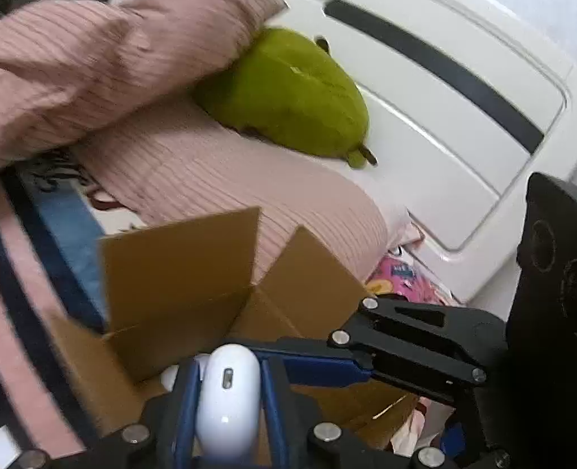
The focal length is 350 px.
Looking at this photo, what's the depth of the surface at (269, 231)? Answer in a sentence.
The depth is 16.1 inches.
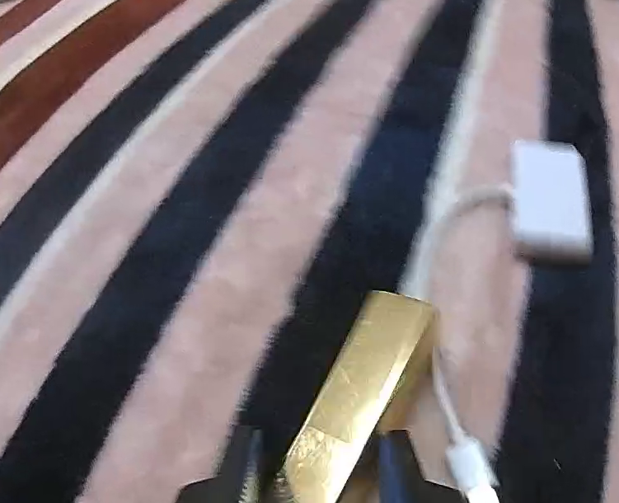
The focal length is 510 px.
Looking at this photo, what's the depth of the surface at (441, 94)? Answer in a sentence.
The depth is 8.9 inches.
